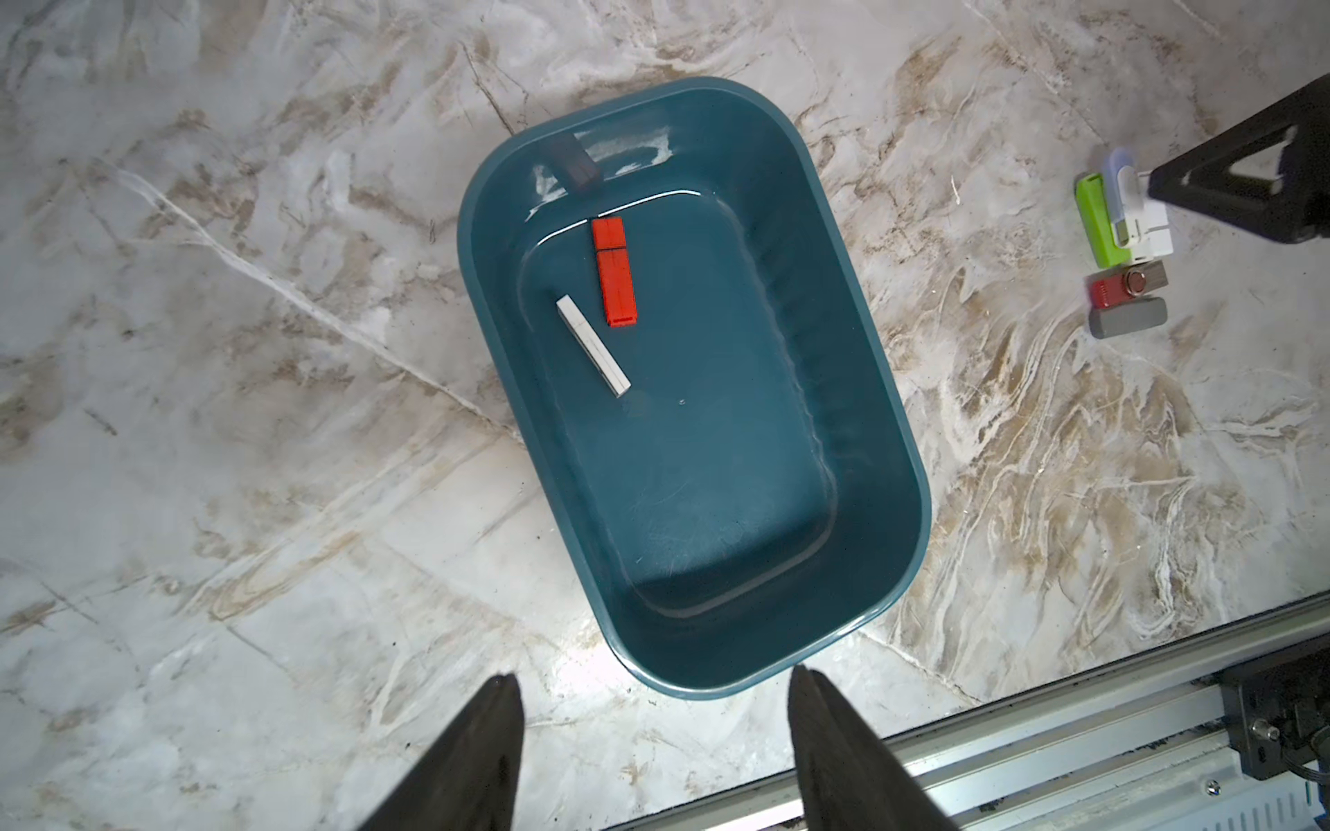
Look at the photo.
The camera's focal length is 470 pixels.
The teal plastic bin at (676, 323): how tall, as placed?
6.5 centimeters

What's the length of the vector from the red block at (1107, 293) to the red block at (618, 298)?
32.3 centimeters

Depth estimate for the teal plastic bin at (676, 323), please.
26.4 centimeters

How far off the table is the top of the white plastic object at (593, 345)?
1.9 centimeters

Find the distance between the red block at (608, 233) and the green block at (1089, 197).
31.9 centimeters

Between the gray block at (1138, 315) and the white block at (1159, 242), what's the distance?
5.0 centimeters

